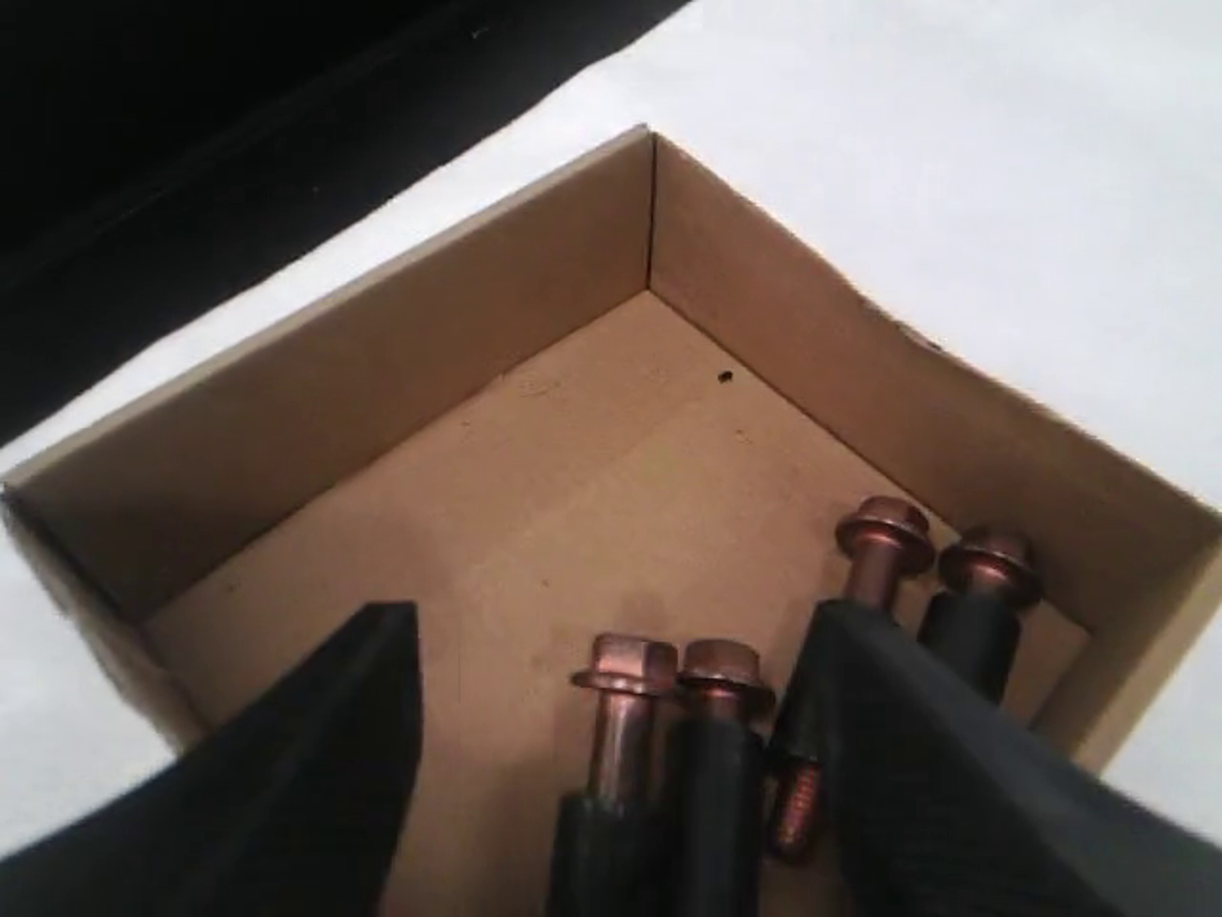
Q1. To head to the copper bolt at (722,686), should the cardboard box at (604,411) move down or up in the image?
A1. Down

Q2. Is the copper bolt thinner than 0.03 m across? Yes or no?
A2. Yes

